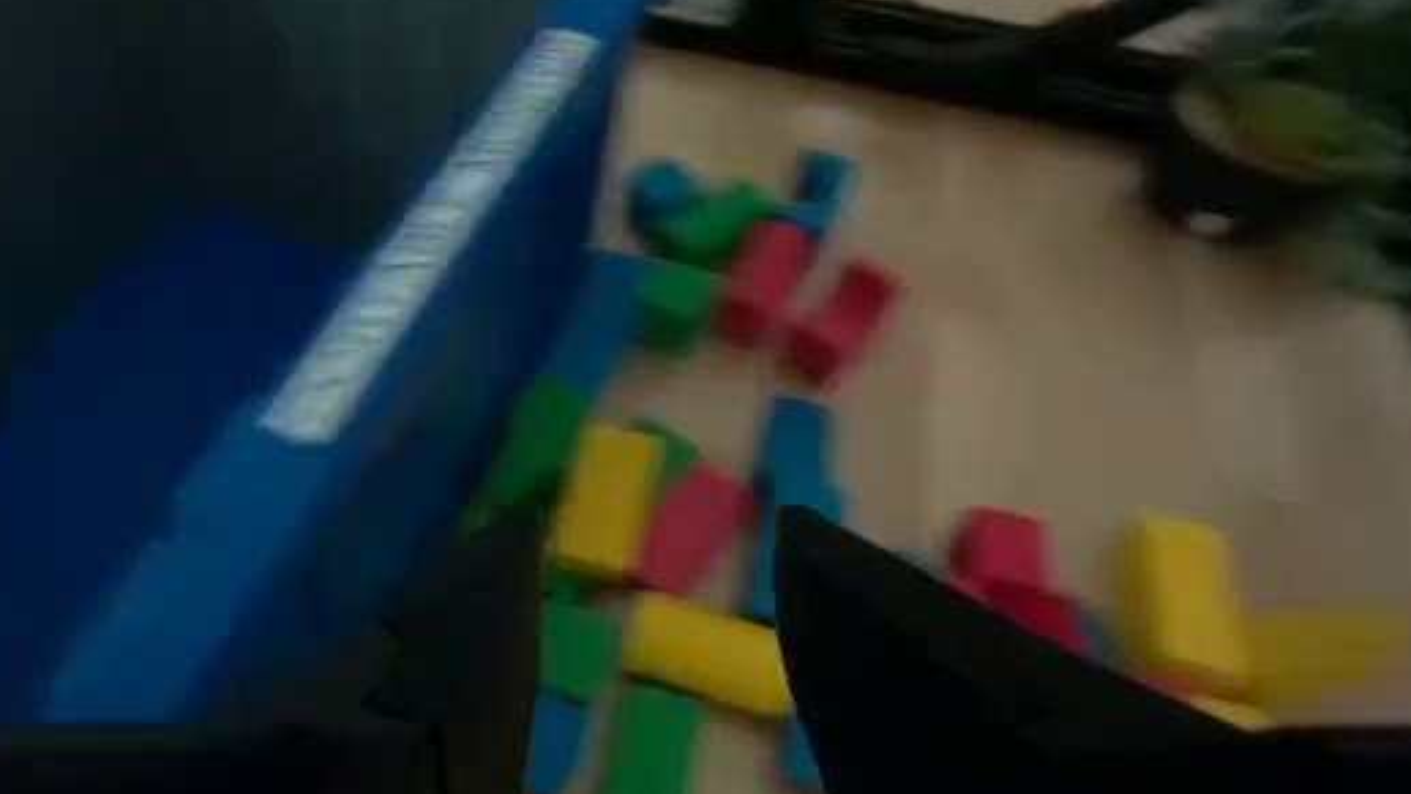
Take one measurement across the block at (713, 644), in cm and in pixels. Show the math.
True span ≈ 2.9 cm
Edges: (697, 696), (723, 616)
Span in pixels = √((723 − 697)² + (696 − 616)²) = 84 px
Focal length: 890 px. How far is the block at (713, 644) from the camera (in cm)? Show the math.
Depth = focal length × true span ÷ span in pixels = 890 × 2.9 ÷ 84 = 30.7 cm
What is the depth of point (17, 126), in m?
0.326
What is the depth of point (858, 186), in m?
0.504
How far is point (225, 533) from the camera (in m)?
0.135
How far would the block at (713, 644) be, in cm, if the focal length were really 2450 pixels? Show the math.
Depth = focal length × true span ÷ span in pixels = 2450 × 2.9 ÷ 84 = 84.6 cm
